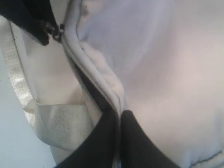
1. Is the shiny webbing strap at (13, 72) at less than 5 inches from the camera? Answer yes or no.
No.
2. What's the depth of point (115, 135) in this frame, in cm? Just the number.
10.5
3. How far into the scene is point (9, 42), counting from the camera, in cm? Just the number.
27.4
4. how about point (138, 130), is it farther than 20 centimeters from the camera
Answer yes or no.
No.
